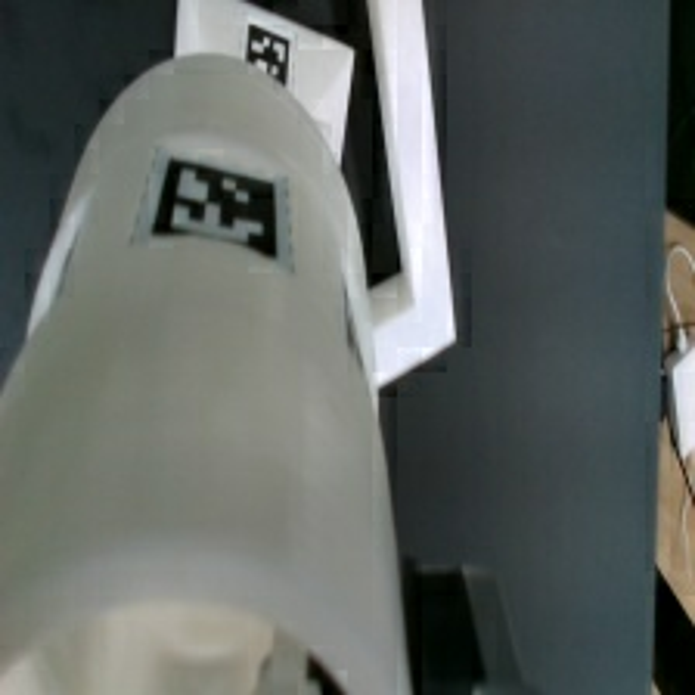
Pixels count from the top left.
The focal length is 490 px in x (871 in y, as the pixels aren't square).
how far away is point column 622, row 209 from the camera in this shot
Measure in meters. 0.299 m
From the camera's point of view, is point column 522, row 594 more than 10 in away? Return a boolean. true
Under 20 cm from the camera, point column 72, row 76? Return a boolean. false
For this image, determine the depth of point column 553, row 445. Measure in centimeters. 32.9 cm
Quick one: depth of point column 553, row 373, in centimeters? 31.7 cm
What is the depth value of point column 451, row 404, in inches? 12.2 in
